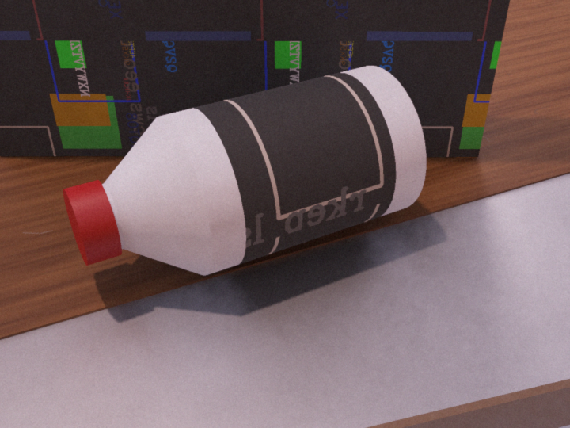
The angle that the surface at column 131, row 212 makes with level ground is 62 degrees.
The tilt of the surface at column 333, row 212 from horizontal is 83 degrees.
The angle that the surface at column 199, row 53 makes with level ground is 90 degrees.
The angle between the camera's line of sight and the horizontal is 38 degrees.
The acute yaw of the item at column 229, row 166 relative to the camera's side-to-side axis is 27 degrees.
